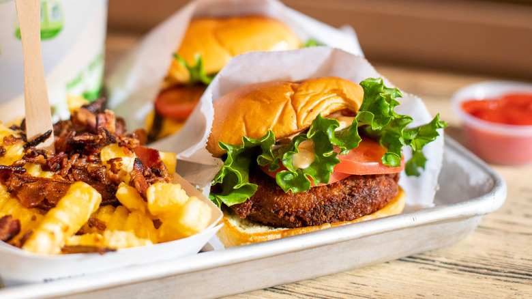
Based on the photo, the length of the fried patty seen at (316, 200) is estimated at 87 mm.
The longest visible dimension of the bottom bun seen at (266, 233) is 99 mm.
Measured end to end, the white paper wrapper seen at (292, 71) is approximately 171 mm.
